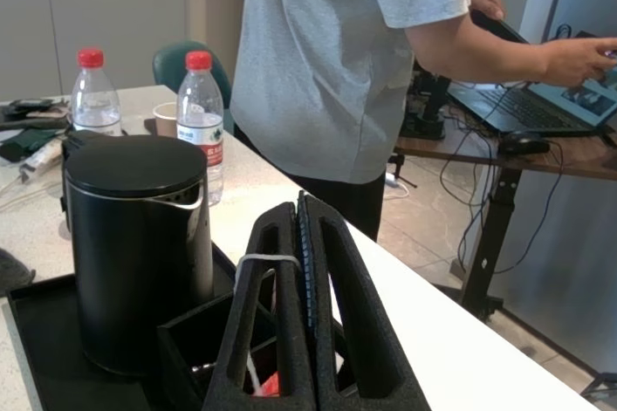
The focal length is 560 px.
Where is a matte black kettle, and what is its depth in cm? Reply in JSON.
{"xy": [134, 175], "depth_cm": 44.8}
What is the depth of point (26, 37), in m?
1.98
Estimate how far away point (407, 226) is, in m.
2.32
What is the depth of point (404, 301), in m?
0.62
